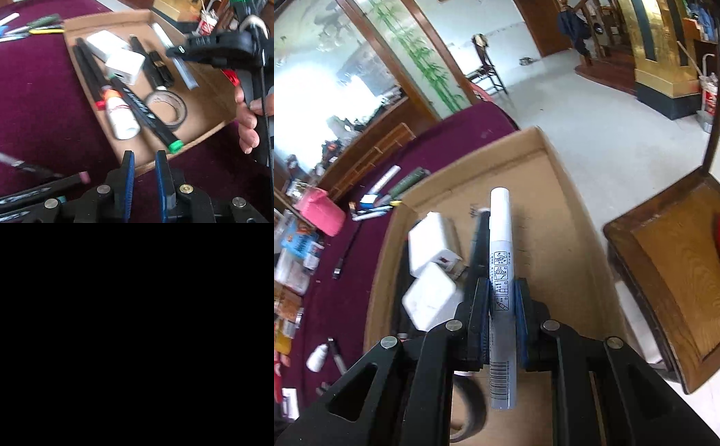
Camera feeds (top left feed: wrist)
Query: From where this photo was taken, how far away is pixel (85, 189) (cm)? Use a full sentence.
Result: The depth at pixel (85, 189) is 16.4 centimeters.
Query: Say the depth of the green-capped marker at (150, 117). Answer in cm. Use a full sentence.
Result: The green-capped marker at (150, 117) lies at roughly 19.2 centimeters from the camera.
Query: Depth-wise, pixel (254, 44) or the desk at (26, 100): which comes first? Use a full sentence.
Result: Of pixel (254, 44) and the desk at (26, 100), the one in front from the camera's view is pixel (254, 44).
Query: Estimate how far from the lens the tape roll at (166, 110) is. Answer in cm. Use a full sentence.
Result: The depth of the tape roll at (166, 110) is 24.0 centimeters.
Query: For this image, determine the depth of pixel (119, 98). Answer in cm. Use a full sentence.
Result: Seen from the camera, pixel (119, 98) lies at a depth of 21.5 centimeters.
